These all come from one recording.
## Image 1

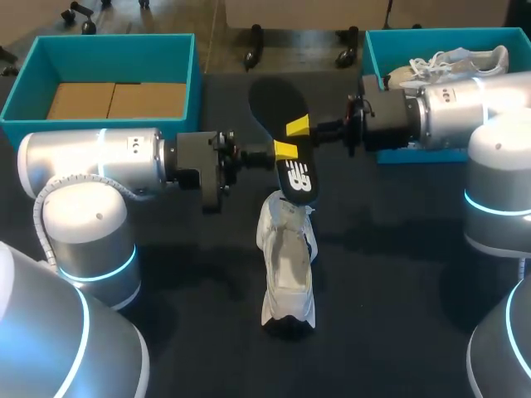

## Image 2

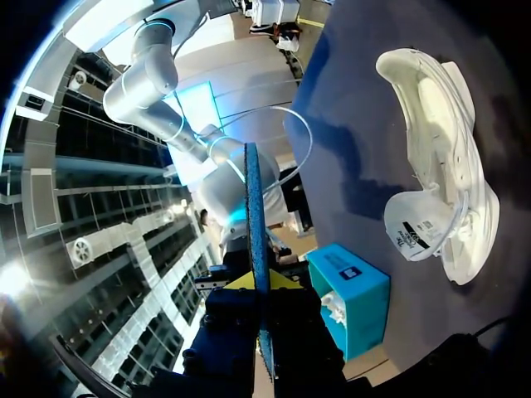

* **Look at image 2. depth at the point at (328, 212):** 70.3 cm
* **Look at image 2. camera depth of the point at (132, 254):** 374.3 cm
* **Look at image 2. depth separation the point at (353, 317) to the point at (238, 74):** 157.3 cm
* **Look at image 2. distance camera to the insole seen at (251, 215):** 9.2 cm
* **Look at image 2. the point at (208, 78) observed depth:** 186.8 cm
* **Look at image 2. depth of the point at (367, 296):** 32.7 cm
